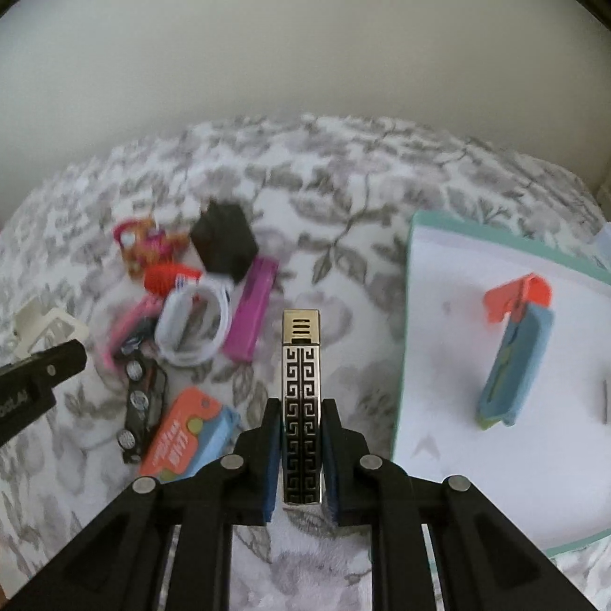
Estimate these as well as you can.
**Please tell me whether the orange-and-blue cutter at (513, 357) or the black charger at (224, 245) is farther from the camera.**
The black charger

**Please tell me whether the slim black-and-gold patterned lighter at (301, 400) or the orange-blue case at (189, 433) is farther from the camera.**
The orange-blue case

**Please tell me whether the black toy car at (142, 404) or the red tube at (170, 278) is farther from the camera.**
The red tube

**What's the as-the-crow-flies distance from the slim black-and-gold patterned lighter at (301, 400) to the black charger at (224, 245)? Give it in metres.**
0.128 metres

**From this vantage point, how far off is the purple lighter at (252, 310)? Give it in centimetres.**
19.5 centimetres

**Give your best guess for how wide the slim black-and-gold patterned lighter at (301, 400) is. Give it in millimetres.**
14 millimetres

